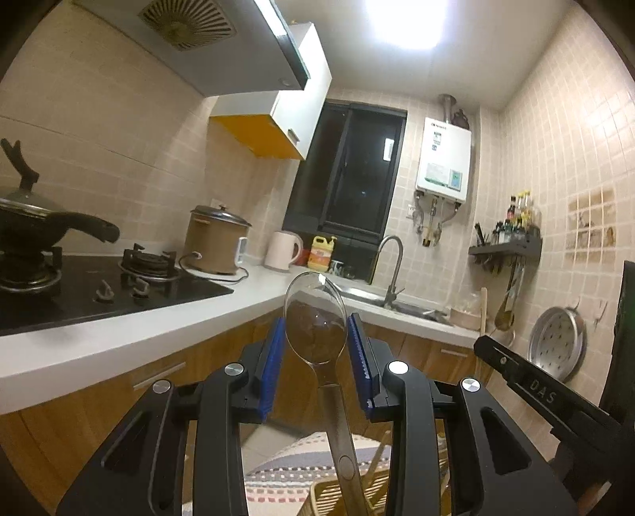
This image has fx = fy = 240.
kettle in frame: 1.
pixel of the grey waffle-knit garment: Not in view.
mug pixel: No mug in this image.
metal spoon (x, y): (316, 318)
